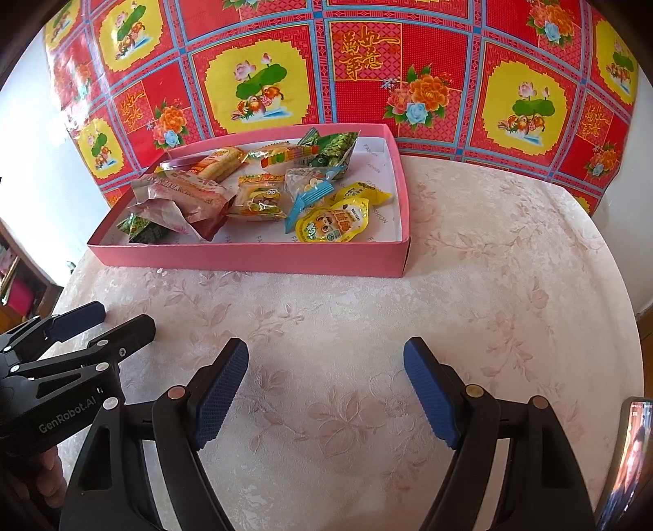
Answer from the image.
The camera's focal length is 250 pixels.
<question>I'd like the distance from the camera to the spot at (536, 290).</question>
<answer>5.2 inches</answer>
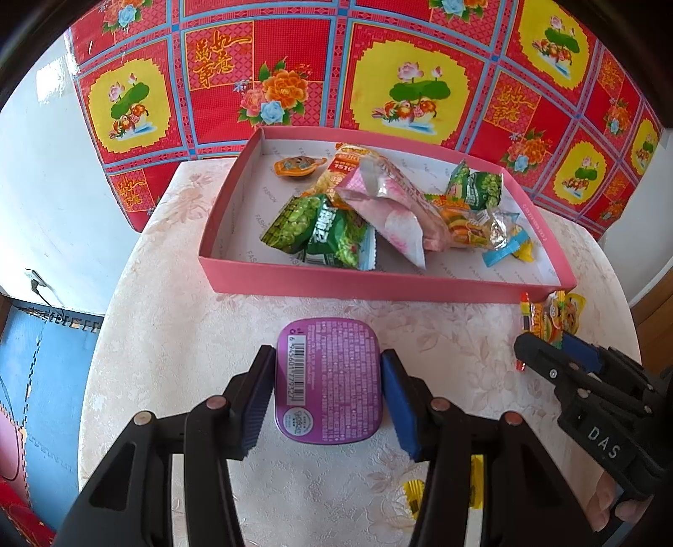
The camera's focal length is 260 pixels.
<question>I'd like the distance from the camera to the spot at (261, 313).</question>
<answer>5.5 inches</answer>
